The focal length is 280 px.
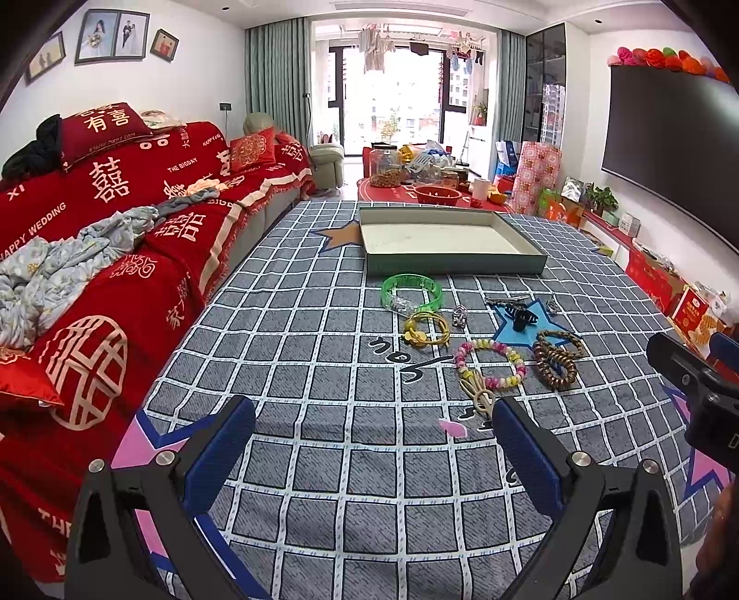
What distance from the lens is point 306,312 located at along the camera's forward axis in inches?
12.71

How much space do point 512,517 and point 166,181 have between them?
1.904 meters

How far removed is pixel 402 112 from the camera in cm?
380.2

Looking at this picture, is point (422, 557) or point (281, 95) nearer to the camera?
point (422, 557)

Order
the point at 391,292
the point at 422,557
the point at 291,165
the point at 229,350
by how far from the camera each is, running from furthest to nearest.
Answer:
the point at 291,165 > the point at 391,292 > the point at 229,350 > the point at 422,557

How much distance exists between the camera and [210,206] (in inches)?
40.95

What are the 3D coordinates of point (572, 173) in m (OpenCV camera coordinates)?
(2.008, -1.435, 2.076)

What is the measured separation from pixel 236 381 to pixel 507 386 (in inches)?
9.83

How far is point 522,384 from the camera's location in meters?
0.238

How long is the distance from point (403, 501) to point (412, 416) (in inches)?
2.82

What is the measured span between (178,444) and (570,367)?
0.363 m

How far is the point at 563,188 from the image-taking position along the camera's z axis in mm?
2156

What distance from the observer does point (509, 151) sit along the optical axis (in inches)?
101.00

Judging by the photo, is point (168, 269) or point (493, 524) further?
point (168, 269)

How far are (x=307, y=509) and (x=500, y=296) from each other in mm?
328

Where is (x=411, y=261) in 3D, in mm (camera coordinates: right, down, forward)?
(51, -73, 370)

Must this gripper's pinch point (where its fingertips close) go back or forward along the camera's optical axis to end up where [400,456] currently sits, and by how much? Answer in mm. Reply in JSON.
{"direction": "forward", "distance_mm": 58}

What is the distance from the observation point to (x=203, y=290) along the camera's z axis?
2.976ft

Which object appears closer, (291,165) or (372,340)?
(372,340)

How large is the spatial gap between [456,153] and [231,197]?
14.300ft

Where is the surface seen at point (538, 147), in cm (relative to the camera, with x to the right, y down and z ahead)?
(155.7, -158.5, 200.0)

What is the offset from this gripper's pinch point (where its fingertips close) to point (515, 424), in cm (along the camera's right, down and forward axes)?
(4.9, 0.2, -4.6)

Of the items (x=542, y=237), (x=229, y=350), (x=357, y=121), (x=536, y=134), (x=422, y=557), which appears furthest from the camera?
(x=357, y=121)

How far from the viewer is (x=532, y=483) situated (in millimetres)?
67

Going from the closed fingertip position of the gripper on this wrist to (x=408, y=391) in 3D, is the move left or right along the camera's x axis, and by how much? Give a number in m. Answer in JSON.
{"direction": "right", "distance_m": 0.031}

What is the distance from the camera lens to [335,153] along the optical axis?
2315 mm

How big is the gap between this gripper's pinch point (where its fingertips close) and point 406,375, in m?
0.126
